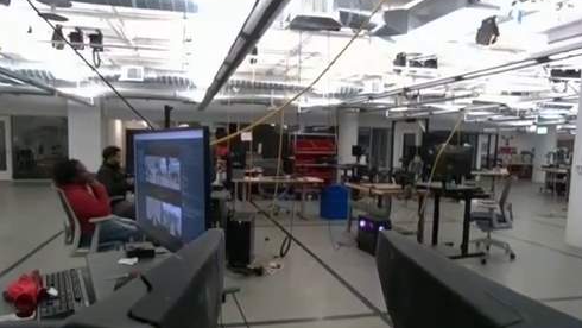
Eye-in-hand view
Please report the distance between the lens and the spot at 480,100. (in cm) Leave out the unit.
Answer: 577.9
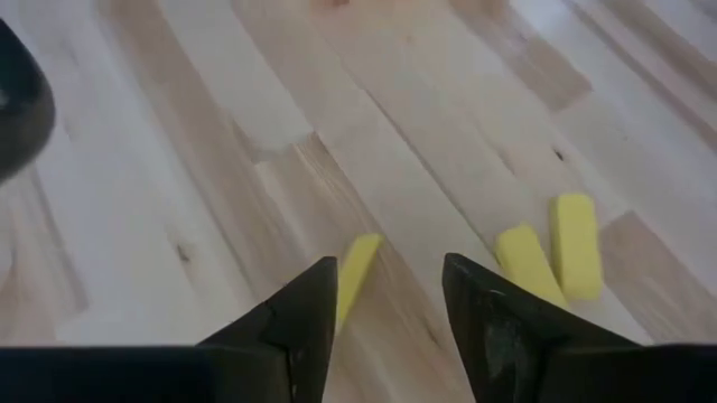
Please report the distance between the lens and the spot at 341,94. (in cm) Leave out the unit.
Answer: 23.9
